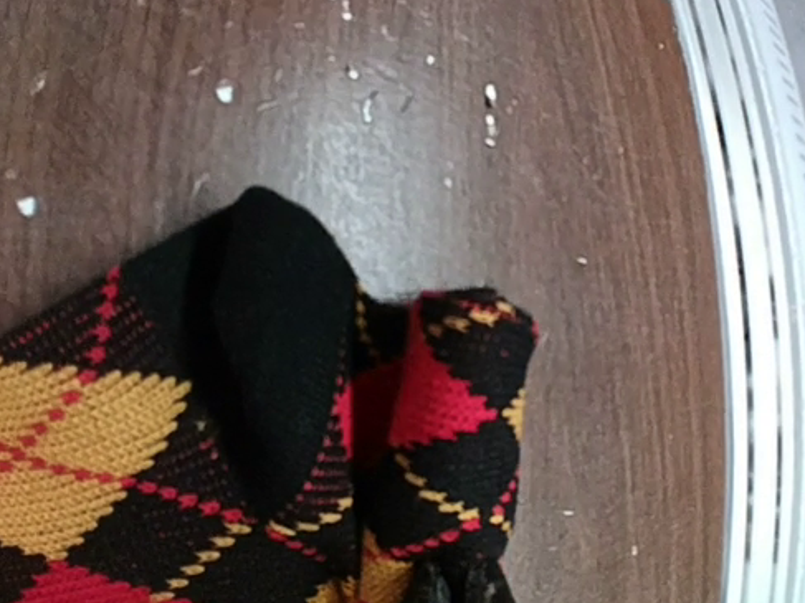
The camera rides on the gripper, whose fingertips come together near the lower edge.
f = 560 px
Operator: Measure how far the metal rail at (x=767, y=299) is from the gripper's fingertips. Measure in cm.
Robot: approximately 18.1 centimetres
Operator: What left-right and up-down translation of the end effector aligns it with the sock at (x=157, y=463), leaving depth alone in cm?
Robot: left by 4.5 centimetres, up by 3.4 centimetres
